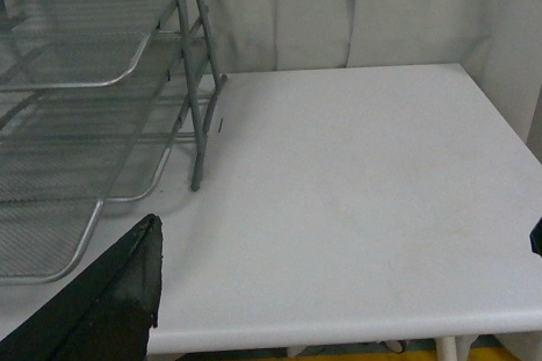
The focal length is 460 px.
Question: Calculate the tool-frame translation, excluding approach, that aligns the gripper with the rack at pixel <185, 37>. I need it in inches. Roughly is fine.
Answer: Go 5in left and 5in down.

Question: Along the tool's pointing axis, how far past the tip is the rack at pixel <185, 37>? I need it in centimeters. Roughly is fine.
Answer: 41cm.

